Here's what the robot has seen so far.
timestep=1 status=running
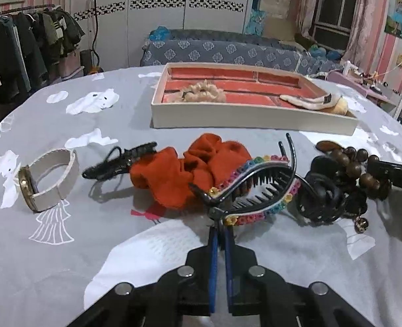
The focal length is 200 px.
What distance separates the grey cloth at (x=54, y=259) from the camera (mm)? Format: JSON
{"result_mm": 115}
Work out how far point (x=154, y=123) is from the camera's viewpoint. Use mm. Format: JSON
{"result_mm": 255}
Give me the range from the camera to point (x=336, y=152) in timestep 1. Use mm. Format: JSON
{"result_mm": 200}
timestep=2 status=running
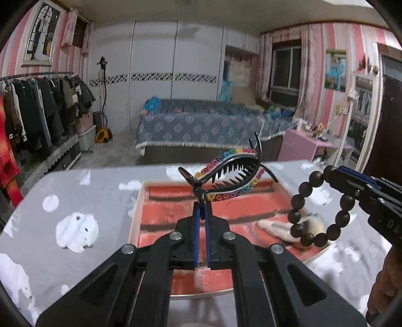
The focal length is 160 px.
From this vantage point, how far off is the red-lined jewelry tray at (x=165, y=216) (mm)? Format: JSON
{"result_mm": 282}
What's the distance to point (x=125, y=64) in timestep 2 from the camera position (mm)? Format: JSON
{"result_mm": 2408}
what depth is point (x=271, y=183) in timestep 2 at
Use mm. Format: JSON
{"result_mm": 382}
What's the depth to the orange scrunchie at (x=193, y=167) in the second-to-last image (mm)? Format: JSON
{"result_mm": 152}
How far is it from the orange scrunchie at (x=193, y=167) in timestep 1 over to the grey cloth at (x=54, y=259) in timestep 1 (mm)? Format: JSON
{"result_mm": 137}
